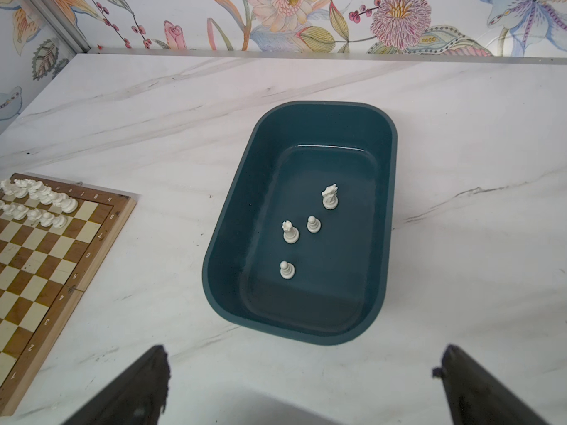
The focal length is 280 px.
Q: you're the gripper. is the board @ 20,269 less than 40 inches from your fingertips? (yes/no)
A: yes
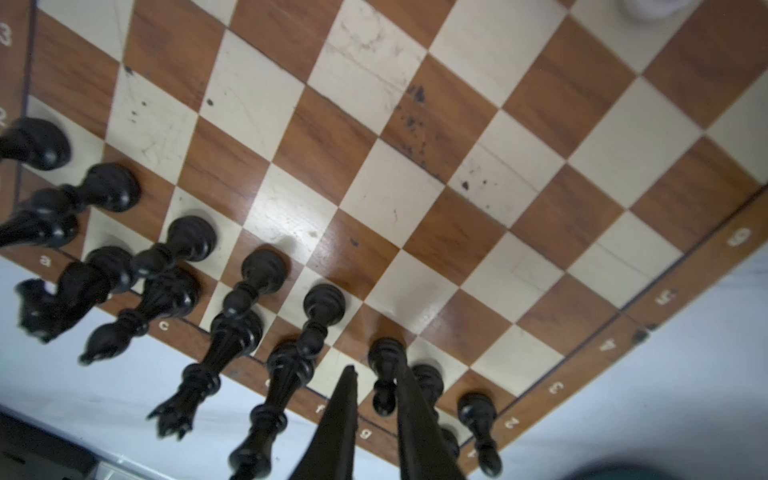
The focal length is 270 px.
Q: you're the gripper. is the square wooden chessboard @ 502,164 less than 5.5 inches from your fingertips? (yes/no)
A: yes
